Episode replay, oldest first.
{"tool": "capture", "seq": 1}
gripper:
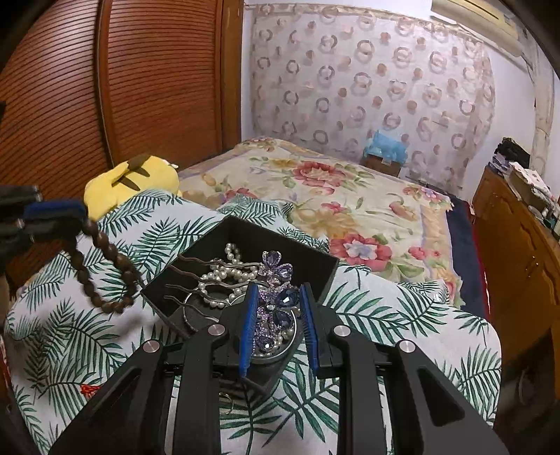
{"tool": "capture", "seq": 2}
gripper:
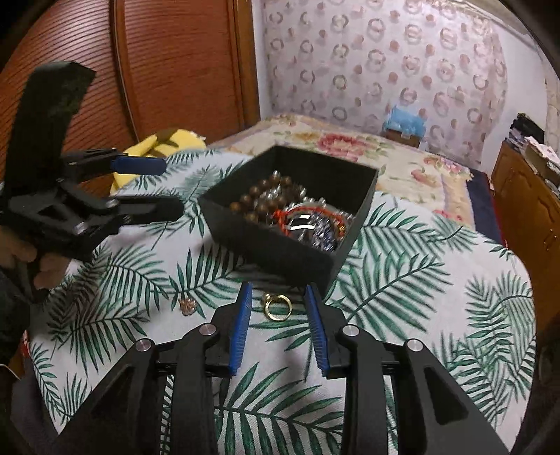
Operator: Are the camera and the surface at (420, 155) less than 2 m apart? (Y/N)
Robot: Y.
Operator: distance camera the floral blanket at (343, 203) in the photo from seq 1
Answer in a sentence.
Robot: Relative to the camera, the floral blanket at (343, 203) in the photo from seq 1 sits at a depth of 0.887 m.
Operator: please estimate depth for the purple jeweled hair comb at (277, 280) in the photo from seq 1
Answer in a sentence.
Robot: The purple jeweled hair comb at (277, 280) in the photo from seq 1 appears at a camera distance of 0.128 m.
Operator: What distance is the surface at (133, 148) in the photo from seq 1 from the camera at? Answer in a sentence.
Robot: Seen from the camera, the surface at (133, 148) in the photo from seq 1 lies at a depth of 0.734 m.
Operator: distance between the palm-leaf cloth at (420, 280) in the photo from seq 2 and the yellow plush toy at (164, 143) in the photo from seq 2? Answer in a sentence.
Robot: The distance of the palm-leaf cloth at (420, 280) in the photo from seq 2 from the yellow plush toy at (164, 143) in the photo from seq 2 is about 0.791 m.
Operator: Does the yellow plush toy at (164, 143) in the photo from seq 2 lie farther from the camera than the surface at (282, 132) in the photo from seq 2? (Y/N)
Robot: N.
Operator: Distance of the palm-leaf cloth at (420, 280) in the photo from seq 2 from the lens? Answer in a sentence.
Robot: The estimated depth of the palm-leaf cloth at (420, 280) in the photo from seq 2 from the camera is 0.167 m.
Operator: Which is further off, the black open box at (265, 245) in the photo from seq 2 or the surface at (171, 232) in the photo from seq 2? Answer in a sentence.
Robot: Ranking the black open box at (265, 245) in the photo from seq 2 and the surface at (171, 232) in the photo from seq 2 by depth, the farther comes out as the surface at (171, 232) in the photo from seq 2.
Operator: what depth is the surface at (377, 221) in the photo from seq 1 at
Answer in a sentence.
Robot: Measured from the camera, the surface at (377, 221) in the photo from seq 1 is 0.798 m away.
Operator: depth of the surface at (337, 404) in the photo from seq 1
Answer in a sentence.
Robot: The surface at (337, 404) in the photo from seq 1 lies at roughly 0.137 m from the camera.
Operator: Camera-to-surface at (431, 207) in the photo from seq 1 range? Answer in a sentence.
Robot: From the look of it, the surface at (431, 207) in the photo from seq 1 is 0.912 m from the camera.
